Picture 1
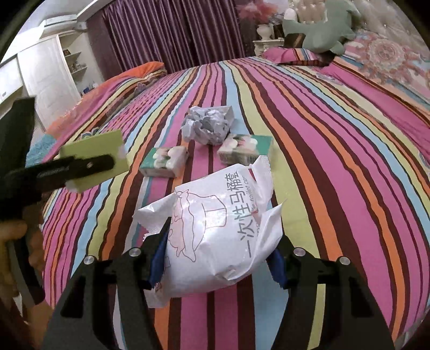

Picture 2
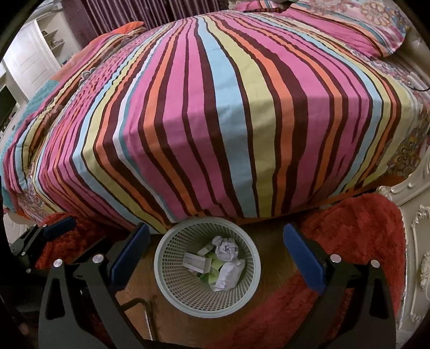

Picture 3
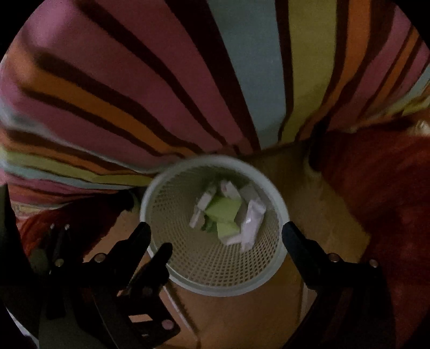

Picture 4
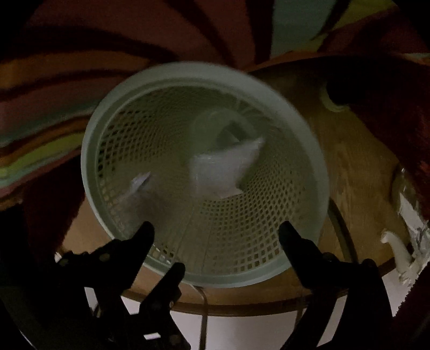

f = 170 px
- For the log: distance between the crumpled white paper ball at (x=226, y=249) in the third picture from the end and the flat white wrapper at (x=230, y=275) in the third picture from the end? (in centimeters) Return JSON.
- {"value_cm": 8.8}
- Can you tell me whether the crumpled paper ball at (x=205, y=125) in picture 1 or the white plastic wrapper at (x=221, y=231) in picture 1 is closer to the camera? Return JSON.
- {"value": "white plastic wrapper"}
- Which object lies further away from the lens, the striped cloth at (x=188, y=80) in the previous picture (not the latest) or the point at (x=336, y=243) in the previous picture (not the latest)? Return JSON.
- {"value": "point at (x=336, y=243) in the previous picture (not the latest)"}
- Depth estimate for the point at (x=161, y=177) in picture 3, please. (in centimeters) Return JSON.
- {"value_cm": 27.3}
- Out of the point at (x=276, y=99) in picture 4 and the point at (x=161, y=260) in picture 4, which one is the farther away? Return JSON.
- {"value": "point at (x=161, y=260) in picture 4"}
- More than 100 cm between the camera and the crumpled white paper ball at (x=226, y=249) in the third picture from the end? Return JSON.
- {"value": false}
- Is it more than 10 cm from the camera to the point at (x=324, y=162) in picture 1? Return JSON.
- {"value": true}
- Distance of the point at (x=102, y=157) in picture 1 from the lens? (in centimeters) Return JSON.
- {"value_cm": 15.6}
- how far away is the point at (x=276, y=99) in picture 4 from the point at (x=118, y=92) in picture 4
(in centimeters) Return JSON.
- {"value_cm": 11.7}
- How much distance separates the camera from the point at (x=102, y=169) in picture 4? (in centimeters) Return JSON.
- {"value_cm": 16.9}
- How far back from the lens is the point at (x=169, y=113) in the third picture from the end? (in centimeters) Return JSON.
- {"value_cm": 17.5}
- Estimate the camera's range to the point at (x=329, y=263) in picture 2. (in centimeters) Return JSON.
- {"value_cm": 6.3}
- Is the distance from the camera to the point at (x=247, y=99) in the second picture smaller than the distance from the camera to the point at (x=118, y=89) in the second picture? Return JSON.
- {"value": true}
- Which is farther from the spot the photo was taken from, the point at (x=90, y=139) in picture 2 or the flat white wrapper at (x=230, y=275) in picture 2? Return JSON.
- {"value": "flat white wrapper at (x=230, y=275) in picture 2"}
